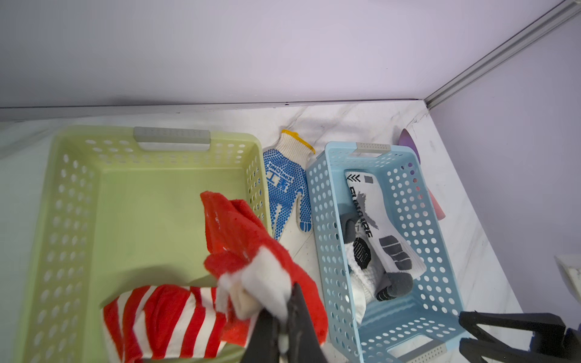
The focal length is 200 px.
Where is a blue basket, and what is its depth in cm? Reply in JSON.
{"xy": [422, 313], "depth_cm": 37.1}
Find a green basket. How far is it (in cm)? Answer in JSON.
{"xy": [119, 237], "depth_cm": 25.6}
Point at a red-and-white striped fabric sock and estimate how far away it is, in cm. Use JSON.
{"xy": [162, 322], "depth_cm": 21.9}
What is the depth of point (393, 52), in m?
0.399
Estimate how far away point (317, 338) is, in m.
0.064
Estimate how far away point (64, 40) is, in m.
0.222
